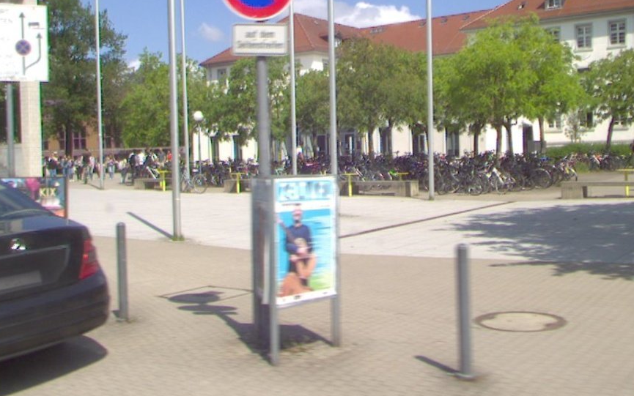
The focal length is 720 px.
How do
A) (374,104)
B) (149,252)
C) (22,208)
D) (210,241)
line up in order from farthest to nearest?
(374,104) > (210,241) > (149,252) > (22,208)

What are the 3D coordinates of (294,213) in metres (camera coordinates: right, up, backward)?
(-0.16, -0.10, -5.10)

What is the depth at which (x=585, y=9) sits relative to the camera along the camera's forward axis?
54782 millimetres

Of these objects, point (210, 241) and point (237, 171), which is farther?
point (237, 171)

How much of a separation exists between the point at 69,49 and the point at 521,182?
55203 mm

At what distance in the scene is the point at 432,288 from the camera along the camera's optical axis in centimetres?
789

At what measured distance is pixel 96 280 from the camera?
201 inches

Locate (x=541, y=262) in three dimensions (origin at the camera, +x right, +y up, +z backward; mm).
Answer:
(2923, -804, -9343)

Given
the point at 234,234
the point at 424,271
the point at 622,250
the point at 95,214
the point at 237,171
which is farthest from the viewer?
the point at 237,171

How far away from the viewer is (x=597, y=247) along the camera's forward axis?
10.6 metres

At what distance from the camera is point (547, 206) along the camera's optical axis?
60.7 feet

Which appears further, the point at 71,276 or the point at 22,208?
the point at 22,208

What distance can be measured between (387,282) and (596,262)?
2885 millimetres

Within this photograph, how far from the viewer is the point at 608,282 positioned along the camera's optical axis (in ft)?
25.5

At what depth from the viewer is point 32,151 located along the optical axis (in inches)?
1372

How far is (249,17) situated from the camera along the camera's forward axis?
17.3 feet

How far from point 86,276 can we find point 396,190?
1980cm

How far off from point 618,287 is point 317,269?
12.4ft

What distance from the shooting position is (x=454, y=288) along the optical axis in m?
7.80

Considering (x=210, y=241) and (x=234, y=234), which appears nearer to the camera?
(x=210, y=241)

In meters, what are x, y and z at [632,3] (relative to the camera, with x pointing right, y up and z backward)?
(23.56, 13.99, -52.76)

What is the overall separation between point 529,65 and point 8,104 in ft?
210

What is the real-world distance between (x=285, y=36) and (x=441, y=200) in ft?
54.9
